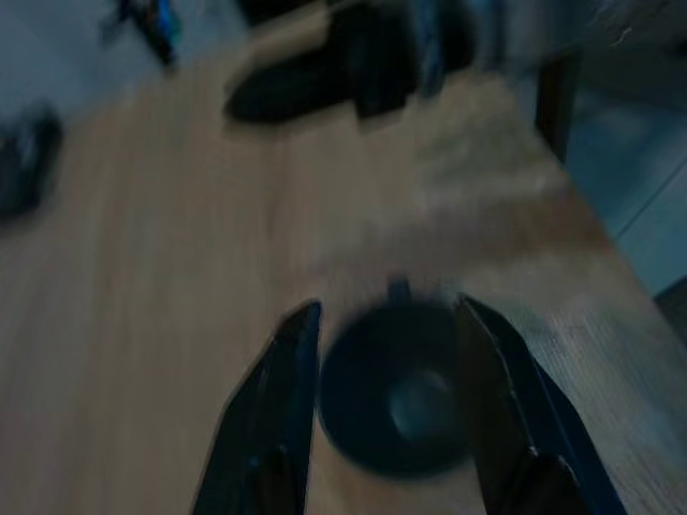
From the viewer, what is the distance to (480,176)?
0.355m

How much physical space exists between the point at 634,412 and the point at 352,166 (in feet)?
0.928

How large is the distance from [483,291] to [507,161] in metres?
0.124

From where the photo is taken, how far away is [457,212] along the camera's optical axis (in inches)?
13.40

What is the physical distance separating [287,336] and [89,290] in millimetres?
401

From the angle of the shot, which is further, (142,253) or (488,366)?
(142,253)

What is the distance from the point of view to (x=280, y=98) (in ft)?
0.683

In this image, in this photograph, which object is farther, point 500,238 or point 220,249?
point 220,249

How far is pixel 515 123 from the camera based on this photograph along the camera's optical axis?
0.378 m

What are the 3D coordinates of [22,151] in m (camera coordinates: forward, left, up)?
(0.564, 0.417, 0.134)

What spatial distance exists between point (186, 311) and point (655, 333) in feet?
1.076

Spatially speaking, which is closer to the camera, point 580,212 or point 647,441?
point 647,441

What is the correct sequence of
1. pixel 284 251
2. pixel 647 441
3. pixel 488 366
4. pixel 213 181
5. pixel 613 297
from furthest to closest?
pixel 213 181 → pixel 284 251 → pixel 613 297 → pixel 647 441 → pixel 488 366

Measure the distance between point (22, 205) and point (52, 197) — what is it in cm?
3.8

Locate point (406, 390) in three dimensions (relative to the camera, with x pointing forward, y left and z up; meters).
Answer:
(0.258, -0.035, -0.079)

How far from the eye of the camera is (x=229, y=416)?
0.240ft

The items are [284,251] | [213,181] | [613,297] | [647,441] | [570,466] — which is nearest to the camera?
[570,466]

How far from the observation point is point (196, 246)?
40.7cm

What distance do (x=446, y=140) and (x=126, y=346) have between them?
32.4cm

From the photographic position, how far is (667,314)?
25.2 centimetres

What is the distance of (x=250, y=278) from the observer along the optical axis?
36.2 centimetres

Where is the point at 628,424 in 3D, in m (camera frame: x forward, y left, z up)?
(0.225, -0.145, -0.087)

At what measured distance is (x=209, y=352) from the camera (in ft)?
1.086
